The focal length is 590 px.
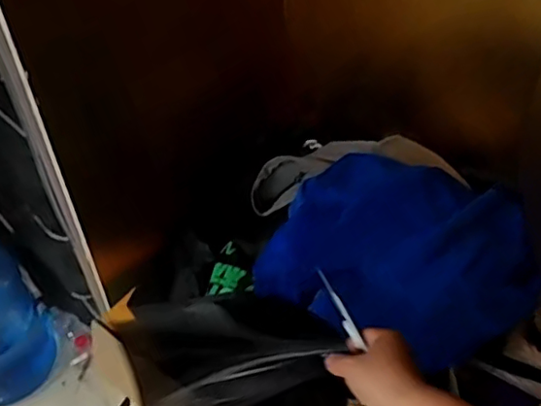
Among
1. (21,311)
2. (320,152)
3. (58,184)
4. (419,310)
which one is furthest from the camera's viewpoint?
(21,311)

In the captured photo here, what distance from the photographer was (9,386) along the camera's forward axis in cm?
140.5

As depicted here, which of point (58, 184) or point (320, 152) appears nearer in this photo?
point (58, 184)

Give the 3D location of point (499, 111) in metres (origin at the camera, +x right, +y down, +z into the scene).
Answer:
(0.415, -0.166, 1.054)

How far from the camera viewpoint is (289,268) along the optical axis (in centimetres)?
92.8

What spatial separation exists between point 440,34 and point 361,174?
32.0cm

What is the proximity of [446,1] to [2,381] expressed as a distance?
126.9cm

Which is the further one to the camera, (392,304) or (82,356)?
(82,356)

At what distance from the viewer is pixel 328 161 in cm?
111.3

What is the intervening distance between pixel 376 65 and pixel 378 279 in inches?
21.50

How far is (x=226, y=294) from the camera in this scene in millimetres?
984

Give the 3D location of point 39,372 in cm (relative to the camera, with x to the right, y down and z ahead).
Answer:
(-56.8, 41.7, 145.1)

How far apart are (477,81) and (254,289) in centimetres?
55.1

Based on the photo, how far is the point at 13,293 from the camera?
136.1 cm

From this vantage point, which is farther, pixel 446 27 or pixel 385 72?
pixel 385 72

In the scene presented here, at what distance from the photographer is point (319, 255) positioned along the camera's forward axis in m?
0.927

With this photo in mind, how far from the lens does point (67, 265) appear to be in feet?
4.129

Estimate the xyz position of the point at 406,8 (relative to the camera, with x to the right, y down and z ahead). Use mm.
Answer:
(257, -368, 1102)

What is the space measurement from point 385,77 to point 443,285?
54.0 cm

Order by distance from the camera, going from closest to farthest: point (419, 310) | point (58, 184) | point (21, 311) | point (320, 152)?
point (419, 310) → point (58, 184) → point (320, 152) → point (21, 311)

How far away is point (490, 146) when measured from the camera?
112.6cm

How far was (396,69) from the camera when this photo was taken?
4.007ft

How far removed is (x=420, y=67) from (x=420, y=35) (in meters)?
0.071
